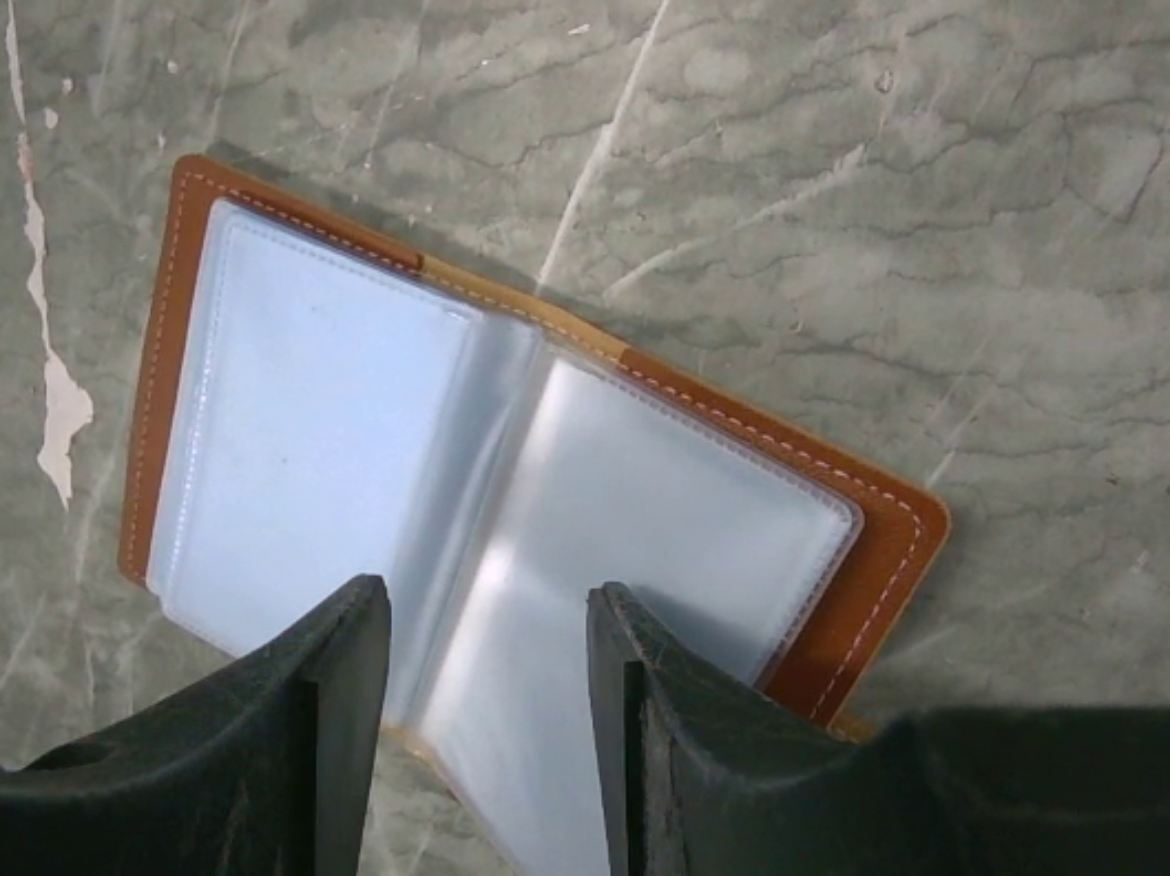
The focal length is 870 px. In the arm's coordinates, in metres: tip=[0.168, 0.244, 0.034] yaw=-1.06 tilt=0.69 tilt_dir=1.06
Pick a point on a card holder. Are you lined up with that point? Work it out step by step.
Card holder: pixel (359, 408)
Going straight down, the gripper lands at: (535, 560)
Error right in the image ≈ -0.036 m
Error up in the image ≈ 0.026 m
Image right, in the arm's axes = (cos(yaw), sin(yaw)) = (cos(-1.06), sin(-1.06)) = (0.489, -0.872)
Image up, in the arm's axes = (-sin(yaw), cos(yaw)) = (0.872, 0.489)
Move = error right * image right + error up * image up = -0.036 * (0.489, -0.872) + 0.026 * (0.872, 0.489) = (0.005, 0.044) m
Goal = tip + move = (0.168, 0.244) + (0.005, 0.044) = (0.173, 0.288) m
Length of the move = sqrt(0.005^2 + 0.044^2) = 0.044 m
Lined up (within 0.02 m)? 0.044 >= 0.02, so no
